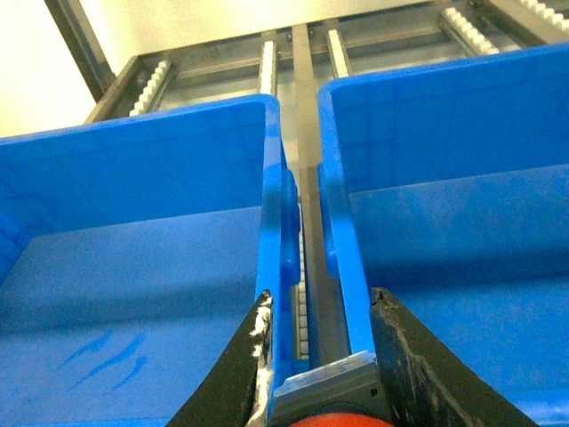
Between the point at [489, 112] and the point at [333, 191], which is nearer the lens? Use a full sentence.
Looking at the point at [333, 191] and the point at [489, 112], what sits nearer the lens is the point at [333, 191].
I need to know: is the point at [49, 413] over 28 in from the camera?
no
Distance of the point at [415, 249] from camera < 30 in?
yes
camera to the point at [328, 53] distance pls
Use inches. Use a full sentence.
Looking through the camera, the point at [328, 53] is about 35 in away.
